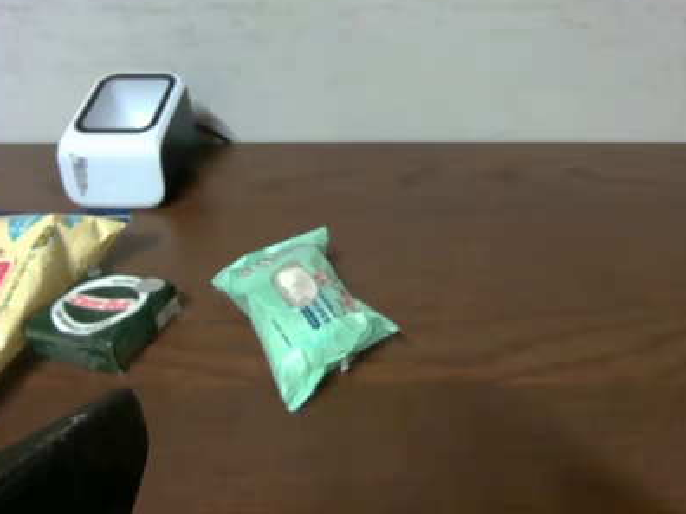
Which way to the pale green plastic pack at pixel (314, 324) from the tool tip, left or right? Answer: Left, I think.
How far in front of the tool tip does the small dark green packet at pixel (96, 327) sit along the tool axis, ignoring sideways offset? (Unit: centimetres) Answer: Roughly 19.8 centimetres.
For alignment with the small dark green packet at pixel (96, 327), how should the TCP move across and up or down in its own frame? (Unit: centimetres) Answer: The sideways and vertical offset from the gripper's axis to the small dark green packet at pixel (96, 327) is 18.7 centimetres left and 11.7 centimetres down.
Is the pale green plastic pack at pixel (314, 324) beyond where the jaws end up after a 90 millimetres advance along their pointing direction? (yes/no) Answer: Yes
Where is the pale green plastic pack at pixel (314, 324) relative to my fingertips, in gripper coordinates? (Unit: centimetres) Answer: The TCP reaches the pale green plastic pack at pixel (314, 324) after a tool-frame translation of 5.9 centimetres left, 11.1 centimetres down and 19.4 centimetres forward.
